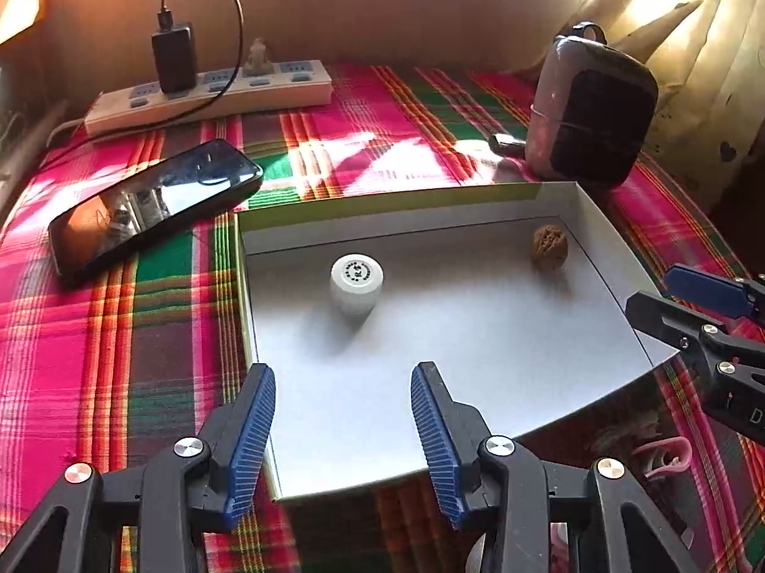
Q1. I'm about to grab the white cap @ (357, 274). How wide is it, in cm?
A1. 2.6 cm

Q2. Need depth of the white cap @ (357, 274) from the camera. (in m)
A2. 0.196 m

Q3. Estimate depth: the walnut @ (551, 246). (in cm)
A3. 21.7 cm

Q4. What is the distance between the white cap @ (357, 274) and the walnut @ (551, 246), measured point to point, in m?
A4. 0.127 m

